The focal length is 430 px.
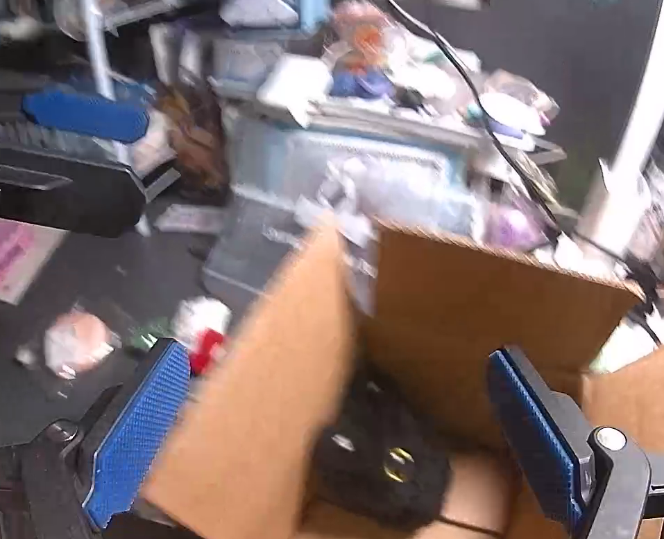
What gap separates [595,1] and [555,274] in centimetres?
38.5

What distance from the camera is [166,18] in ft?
1.49

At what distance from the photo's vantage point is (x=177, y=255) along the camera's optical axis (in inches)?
18.01

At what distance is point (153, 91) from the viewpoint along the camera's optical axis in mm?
449

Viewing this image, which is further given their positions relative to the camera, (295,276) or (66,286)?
(66,286)

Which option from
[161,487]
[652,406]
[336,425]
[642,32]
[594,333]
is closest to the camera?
[161,487]

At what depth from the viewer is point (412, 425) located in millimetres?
239

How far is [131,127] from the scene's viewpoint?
169mm

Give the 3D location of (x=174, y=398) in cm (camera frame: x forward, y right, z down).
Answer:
(10.4, -4.1, 3.5)

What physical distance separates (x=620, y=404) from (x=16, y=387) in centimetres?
46.7

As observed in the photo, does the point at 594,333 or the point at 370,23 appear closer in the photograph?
the point at 594,333

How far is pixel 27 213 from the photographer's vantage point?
8.4cm

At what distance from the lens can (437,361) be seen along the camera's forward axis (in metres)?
0.24

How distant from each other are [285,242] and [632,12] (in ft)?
1.51

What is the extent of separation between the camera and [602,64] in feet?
1.23

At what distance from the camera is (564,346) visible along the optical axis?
19.6 centimetres

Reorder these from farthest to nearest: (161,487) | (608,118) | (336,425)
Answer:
1. (608,118)
2. (336,425)
3. (161,487)

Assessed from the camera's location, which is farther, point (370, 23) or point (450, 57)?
point (450, 57)

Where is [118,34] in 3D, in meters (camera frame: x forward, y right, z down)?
(0.466, -0.295, -0.315)

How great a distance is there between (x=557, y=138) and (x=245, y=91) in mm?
373

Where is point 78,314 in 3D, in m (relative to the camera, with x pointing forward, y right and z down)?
(0.370, -0.250, 0.050)

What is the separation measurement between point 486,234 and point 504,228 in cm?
1.9

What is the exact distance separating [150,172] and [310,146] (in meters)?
0.23
